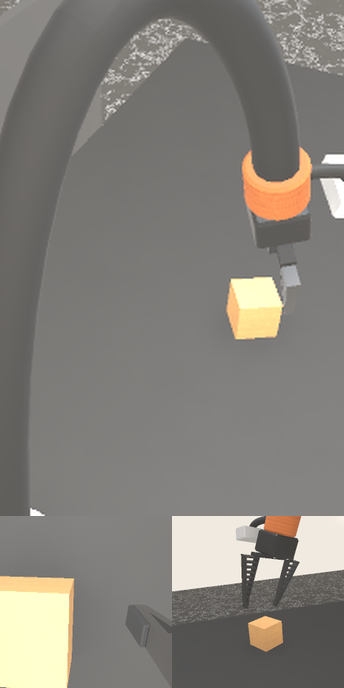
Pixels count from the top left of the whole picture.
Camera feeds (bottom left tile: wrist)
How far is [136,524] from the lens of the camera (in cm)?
19.2

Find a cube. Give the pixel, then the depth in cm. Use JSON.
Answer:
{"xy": [21, 632], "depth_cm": 15.6}

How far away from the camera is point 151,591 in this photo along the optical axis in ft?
0.65

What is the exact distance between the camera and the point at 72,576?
0.20 meters

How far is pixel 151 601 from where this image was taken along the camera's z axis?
200 millimetres
